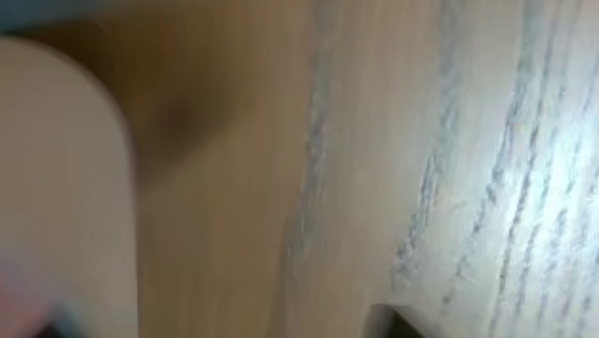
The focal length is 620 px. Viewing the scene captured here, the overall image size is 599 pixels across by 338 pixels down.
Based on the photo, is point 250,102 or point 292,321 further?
point 292,321

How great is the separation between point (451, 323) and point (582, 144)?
5.3 cm

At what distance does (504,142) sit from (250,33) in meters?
0.06

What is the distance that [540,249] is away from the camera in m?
0.15

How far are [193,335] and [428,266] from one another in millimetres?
61

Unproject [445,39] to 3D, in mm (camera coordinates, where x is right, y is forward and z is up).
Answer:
(31, 135, 28)

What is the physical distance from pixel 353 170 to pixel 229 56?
0.04 m

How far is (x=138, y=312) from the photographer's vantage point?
158 millimetres

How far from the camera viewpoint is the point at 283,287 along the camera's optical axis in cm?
15.6

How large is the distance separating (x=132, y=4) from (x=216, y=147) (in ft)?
0.12

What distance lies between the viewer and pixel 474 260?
15.5 centimetres

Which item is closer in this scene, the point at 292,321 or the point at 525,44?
the point at 525,44

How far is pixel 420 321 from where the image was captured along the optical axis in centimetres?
16.1

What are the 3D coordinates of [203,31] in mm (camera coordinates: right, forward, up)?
(-21, 132, 30)

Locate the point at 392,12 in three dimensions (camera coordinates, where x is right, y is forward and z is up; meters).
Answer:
(0.019, 0.133, 0.033)

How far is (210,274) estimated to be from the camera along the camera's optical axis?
0.507ft

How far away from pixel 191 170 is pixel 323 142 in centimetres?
3.1

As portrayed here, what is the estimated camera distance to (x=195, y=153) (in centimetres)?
14.3

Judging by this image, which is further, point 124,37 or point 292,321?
point 292,321

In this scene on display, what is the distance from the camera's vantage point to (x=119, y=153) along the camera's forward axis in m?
0.14

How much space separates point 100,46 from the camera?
5.22 inches
